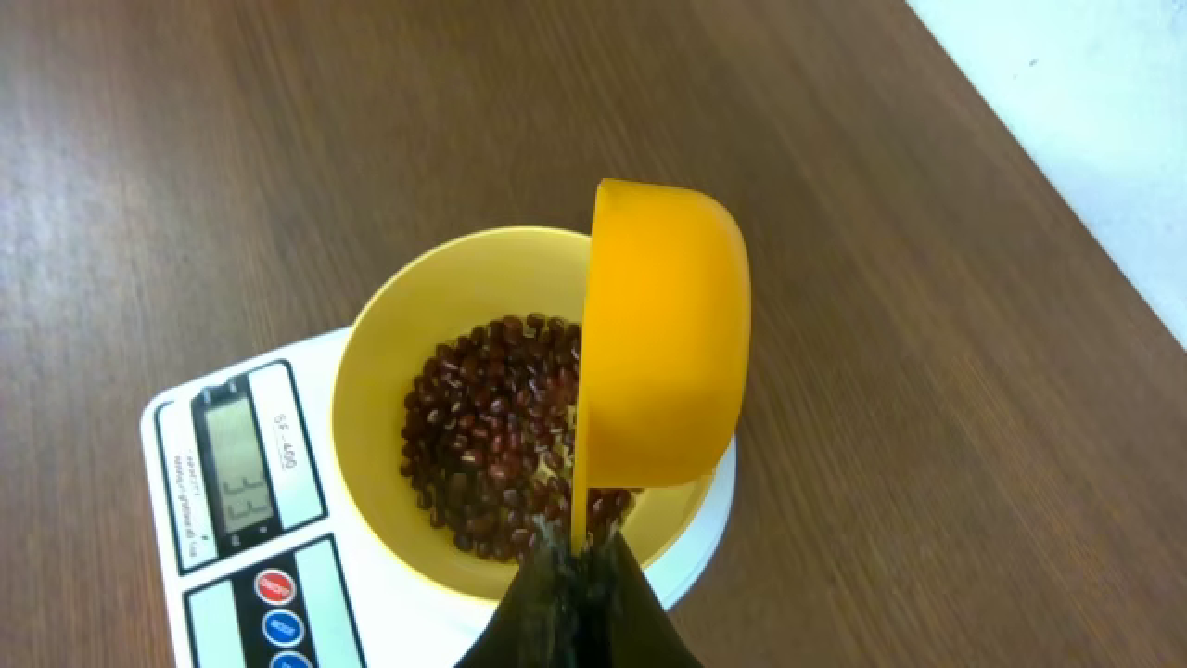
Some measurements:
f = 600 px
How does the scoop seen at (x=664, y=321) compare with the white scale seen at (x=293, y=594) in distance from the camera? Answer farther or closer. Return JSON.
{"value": "closer"}

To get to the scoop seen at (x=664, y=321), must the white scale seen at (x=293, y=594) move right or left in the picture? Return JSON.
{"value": "right"}

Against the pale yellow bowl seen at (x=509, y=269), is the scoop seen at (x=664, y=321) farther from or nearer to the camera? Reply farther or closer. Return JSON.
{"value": "closer"}

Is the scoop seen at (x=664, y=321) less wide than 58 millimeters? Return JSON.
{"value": true}

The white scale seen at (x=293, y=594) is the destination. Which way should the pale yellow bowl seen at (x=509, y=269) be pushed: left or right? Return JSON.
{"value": "left"}

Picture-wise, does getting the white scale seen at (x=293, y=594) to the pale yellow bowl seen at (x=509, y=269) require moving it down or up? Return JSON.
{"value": "up"}

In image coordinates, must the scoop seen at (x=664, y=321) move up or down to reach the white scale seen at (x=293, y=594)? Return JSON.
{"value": "down"}

